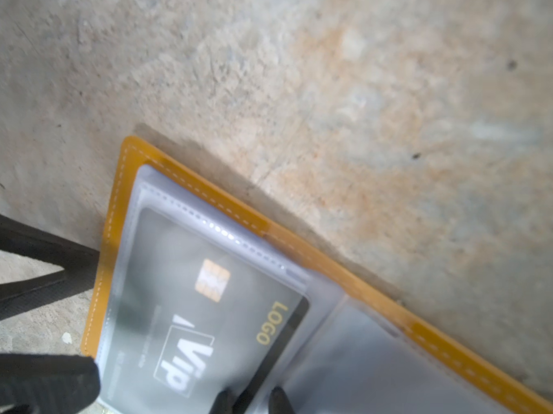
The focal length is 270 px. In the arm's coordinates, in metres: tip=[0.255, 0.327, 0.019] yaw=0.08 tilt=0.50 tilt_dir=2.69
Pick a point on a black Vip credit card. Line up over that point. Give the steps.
Black Vip credit card: pixel (190, 324)
Where the gripper would land: (252, 396)
Offset right in the image ≈ -0.024 m
Offset up in the image ≈ 0.021 m
Image right, in the arm's axes = (cos(yaw), sin(yaw)) = (cos(0.08), sin(0.08)) = (0.997, 0.080)
Image up, in the arm's axes = (-sin(yaw), cos(yaw)) = (-0.080, 0.997)
Move = offset right * image right + offset up * image up = -0.024 * (0.997, 0.080) + 0.021 * (-0.080, 0.997) = (-0.026, 0.019) m
Goal = tip + move = (0.255, 0.327) + (-0.026, 0.019) = (0.229, 0.346) m
Length of the move = sqrt((-0.026)^2 + 0.019^2) = 0.032 m
Already lined up (within 0.02 m)? 0.032 >= 0.02, so no
